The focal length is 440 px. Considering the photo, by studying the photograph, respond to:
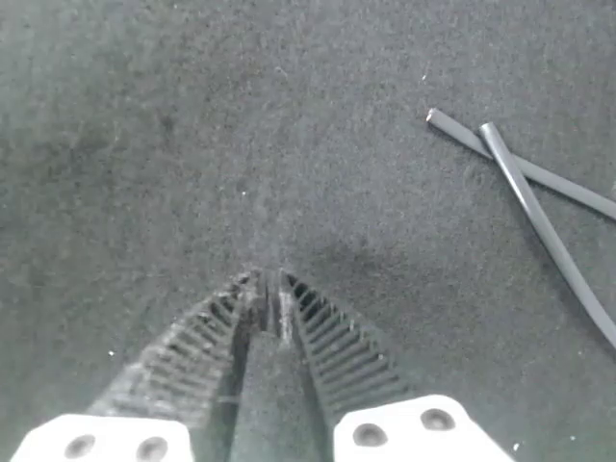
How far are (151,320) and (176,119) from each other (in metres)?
0.069

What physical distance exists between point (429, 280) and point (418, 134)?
0.050 meters

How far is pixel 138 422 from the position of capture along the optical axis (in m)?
0.075

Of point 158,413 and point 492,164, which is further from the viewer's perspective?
point 492,164

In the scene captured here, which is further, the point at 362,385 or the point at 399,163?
the point at 399,163

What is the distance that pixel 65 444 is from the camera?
0.071 m

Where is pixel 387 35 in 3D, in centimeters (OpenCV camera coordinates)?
(2.8, -6.4, 14.7)

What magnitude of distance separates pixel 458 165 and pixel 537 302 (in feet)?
0.176

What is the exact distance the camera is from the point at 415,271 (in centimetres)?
14.9

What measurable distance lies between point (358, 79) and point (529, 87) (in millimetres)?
57

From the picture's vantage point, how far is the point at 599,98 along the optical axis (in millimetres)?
146

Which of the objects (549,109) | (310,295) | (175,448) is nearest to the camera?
(175,448)

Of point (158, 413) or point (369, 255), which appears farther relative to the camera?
point (369, 255)

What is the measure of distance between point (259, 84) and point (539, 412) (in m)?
0.146

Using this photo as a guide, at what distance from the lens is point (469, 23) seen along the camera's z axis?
147mm

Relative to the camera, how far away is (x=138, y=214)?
14.8cm

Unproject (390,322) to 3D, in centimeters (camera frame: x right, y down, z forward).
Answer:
(3.0, 3.3, 14.9)

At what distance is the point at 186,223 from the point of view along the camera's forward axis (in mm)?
148

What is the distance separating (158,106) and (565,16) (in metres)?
0.140

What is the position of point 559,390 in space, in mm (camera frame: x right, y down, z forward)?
(87, 56, 149)

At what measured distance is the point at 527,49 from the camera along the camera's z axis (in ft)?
0.481

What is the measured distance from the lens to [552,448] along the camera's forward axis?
5.88 inches

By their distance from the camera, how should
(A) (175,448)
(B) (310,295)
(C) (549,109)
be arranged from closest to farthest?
(A) (175,448) < (B) (310,295) < (C) (549,109)
